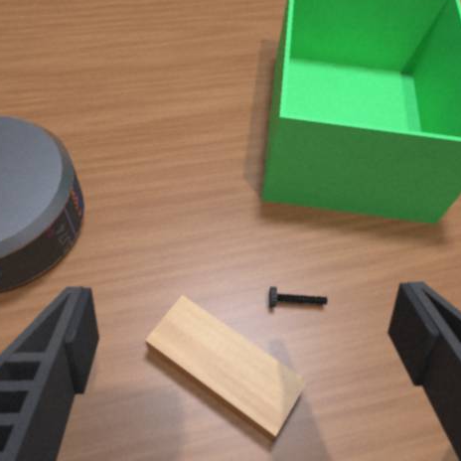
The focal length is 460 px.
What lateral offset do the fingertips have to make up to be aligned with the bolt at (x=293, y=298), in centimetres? 3.0 right
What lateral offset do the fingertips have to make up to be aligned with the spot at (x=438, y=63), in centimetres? 12.8 right
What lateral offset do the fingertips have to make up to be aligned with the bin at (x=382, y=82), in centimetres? 10.8 right
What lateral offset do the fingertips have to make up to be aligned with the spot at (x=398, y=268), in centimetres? 8.7 right
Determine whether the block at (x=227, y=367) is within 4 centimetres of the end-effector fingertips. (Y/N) N
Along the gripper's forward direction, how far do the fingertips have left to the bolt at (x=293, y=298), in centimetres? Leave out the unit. 7.8
